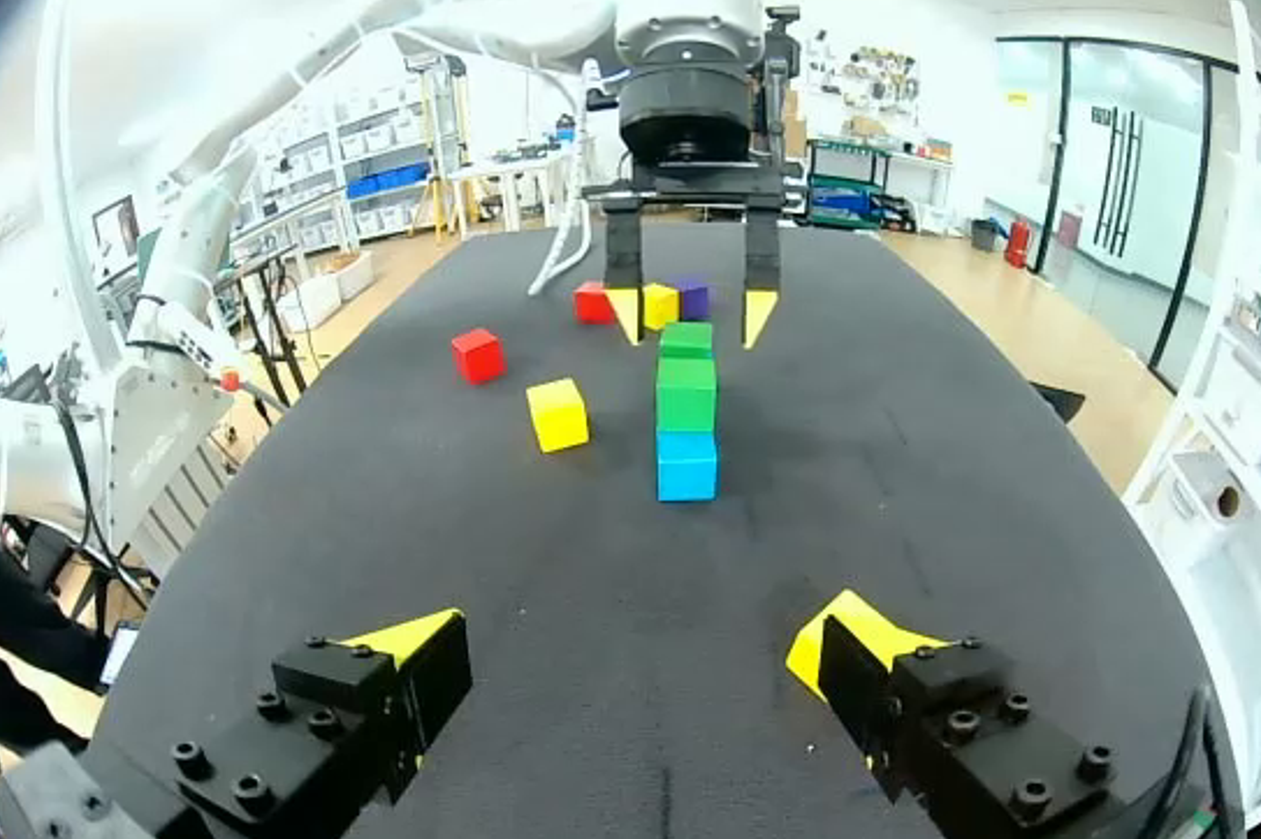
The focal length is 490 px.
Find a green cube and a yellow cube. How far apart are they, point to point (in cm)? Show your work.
Green cube: at (684, 381), depth ≈ 24.7 cm
Yellow cube: at (557, 406), depth ≈ 28.2 cm
Offset across the image ≈ 7.3 cm
Depth offset = 28.2 − 24.7 = 3.5 cm
Straight-line distance = √(offset across the image² + depth offset²) = √(7.3² + 3.5²) = 8.1 cm
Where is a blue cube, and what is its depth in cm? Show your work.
Pixel: (684, 453)
Edges: (687, 434), (687, 499)
Apparent size = 499 − 434 = 65 px
Real size ≈ 3.4 cm
Distance = focal length × real size ÷ apparent size = 490 × 3.4 ÷ 65 = 25.6 cm
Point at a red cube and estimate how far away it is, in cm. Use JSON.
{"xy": [478, 348], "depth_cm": 34.9}
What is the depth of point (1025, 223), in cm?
337.1
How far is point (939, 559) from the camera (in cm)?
22.4
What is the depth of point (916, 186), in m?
3.914
